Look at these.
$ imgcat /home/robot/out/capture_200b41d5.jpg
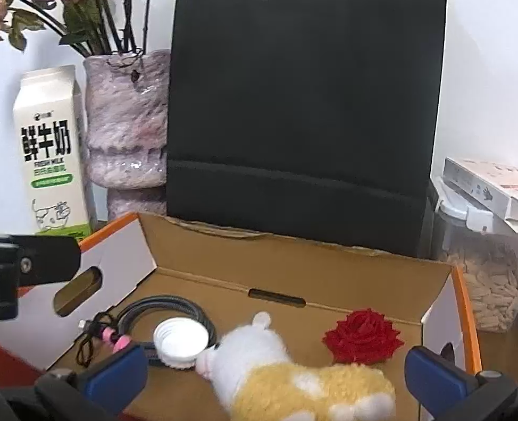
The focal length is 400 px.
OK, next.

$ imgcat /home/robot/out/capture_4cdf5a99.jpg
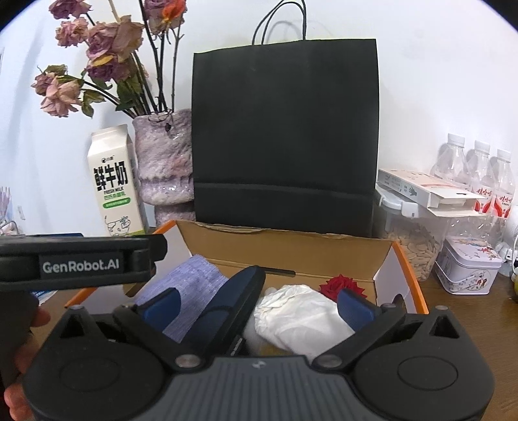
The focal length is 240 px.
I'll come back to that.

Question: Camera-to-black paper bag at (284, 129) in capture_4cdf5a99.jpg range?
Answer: 272 millimeters

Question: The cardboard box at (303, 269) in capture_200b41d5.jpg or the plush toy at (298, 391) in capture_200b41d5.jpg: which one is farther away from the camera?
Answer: The cardboard box

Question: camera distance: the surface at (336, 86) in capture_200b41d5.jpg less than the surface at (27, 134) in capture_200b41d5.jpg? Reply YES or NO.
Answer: YES

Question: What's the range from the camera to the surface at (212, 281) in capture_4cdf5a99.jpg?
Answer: 284 millimeters

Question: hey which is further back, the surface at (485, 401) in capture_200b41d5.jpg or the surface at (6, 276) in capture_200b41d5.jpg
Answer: The surface at (6, 276) in capture_200b41d5.jpg

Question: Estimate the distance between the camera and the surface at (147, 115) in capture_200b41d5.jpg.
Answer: 384 millimeters

